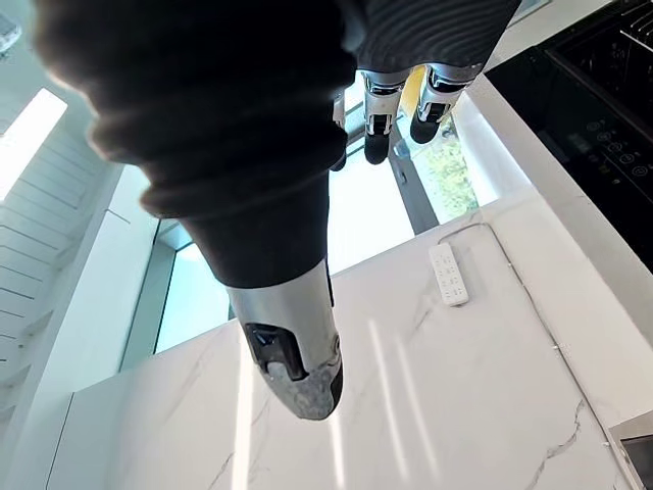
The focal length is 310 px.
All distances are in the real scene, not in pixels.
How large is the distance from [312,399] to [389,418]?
88.5 cm

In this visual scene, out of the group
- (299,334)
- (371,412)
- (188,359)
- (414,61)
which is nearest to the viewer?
(299,334)

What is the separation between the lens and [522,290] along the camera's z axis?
24.65 inches

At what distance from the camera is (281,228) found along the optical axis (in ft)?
0.201

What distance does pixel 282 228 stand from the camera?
0.061 metres

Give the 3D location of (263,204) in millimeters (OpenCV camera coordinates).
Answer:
(-10, -9, 57)

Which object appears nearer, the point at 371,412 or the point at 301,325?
the point at 301,325

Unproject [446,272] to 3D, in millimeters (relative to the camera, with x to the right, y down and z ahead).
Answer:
(403, 52, 977)

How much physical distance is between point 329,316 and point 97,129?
6.3 centimetres

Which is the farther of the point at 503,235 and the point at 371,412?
the point at 371,412

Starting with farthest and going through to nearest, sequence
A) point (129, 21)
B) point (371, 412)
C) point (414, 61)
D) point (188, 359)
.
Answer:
point (188, 359) > point (371, 412) > point (414, 61) > point (129, 21)

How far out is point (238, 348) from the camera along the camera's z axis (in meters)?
1.131

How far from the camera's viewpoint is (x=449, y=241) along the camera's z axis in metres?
1.023

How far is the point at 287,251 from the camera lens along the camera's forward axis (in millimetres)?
65

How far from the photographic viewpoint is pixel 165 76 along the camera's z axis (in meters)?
0.044

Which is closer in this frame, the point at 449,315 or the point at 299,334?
the point at 299,334

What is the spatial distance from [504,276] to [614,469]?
0.374 meters

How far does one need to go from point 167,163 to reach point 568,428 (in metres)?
0.866

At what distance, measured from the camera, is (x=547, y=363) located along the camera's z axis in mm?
706

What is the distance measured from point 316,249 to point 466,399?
2.858ft

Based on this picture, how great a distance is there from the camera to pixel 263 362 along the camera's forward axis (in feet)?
0.252

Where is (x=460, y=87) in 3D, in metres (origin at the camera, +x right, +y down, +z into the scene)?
(0.064, -0.076, 0.139)

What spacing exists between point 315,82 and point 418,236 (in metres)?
1.115
